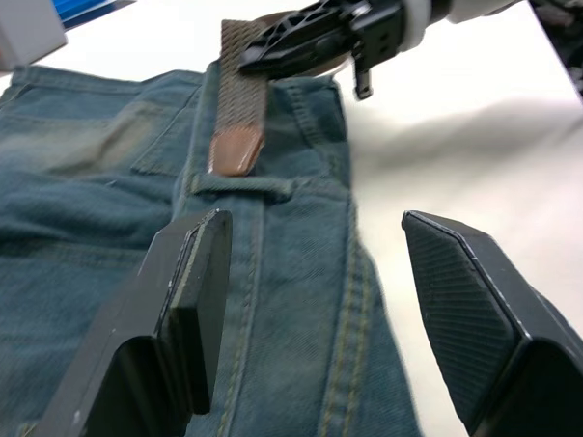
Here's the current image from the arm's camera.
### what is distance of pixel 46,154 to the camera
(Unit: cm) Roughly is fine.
Maybe 28 cm.

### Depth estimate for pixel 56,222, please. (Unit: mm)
Estimated at 209 mm.

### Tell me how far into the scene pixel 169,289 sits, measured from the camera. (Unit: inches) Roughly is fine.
Roughly 2 in.

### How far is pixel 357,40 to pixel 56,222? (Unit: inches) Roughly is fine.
8 in or so.

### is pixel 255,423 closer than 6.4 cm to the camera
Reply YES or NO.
NO

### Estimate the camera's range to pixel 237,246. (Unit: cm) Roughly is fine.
Around 18 cm.

